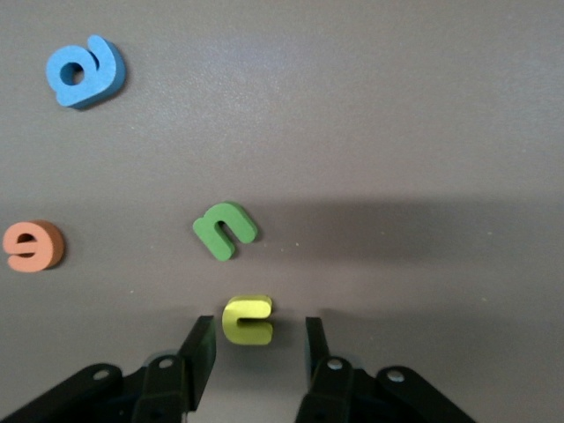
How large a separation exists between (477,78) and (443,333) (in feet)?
0.40

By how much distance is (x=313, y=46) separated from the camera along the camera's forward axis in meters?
0.15

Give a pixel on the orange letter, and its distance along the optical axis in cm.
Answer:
(32,246), 16.4 cm

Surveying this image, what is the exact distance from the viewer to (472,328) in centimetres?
16.9

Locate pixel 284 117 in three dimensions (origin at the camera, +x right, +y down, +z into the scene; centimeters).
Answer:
(0.0, -4.5, 15.9)

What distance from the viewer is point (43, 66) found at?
162 millimetres

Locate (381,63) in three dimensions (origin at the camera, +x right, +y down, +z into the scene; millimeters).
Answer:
(44, -68, 154)

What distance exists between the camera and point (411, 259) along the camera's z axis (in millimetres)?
166

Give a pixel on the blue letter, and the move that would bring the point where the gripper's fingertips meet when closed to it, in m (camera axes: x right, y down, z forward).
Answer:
(86, 70), offset (-0.079, -0.124, -0.011)

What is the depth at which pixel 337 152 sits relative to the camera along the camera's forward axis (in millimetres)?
160

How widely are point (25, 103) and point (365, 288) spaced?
0.19 meters

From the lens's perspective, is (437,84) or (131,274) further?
(131,274)

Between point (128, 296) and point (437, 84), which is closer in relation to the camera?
point (437, 84)

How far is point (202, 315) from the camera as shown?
176 millimetres

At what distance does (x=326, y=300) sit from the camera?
171 mm

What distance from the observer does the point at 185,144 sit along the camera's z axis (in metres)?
0.16

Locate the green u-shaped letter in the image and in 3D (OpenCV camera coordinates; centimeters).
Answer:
(211, 231), at (-3.4, 0.9, 16.1)

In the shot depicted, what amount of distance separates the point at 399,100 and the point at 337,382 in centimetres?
12.1

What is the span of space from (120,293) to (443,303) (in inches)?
6.48
